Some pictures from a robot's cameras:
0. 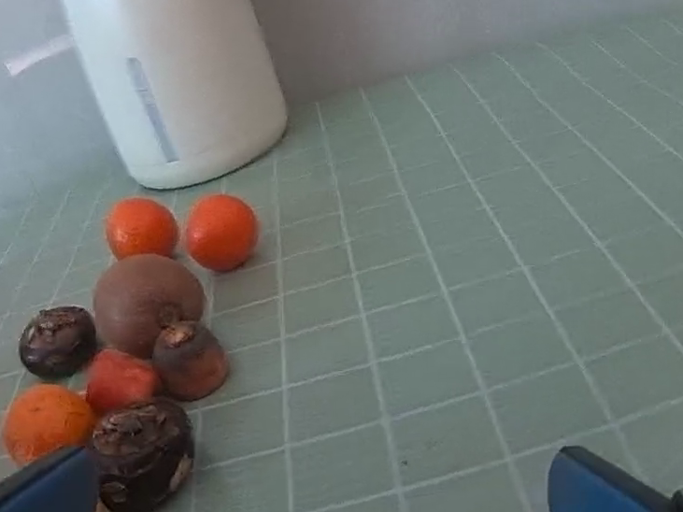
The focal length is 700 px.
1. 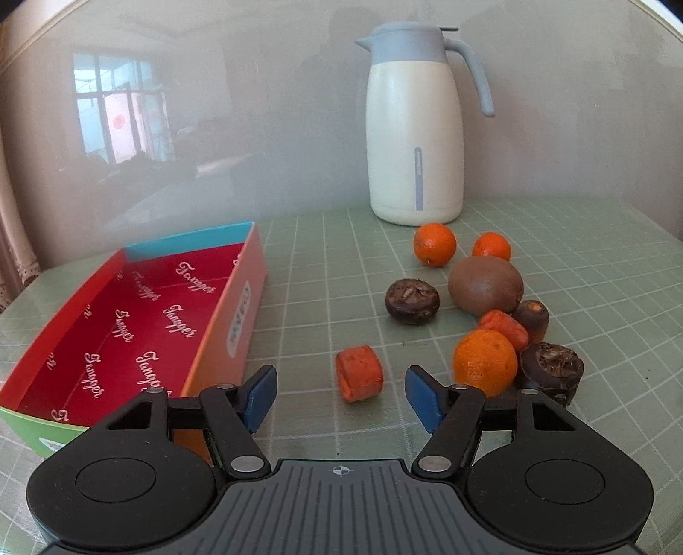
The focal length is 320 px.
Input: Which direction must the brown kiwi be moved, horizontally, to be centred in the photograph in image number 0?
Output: right
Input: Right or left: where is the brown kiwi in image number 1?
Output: right
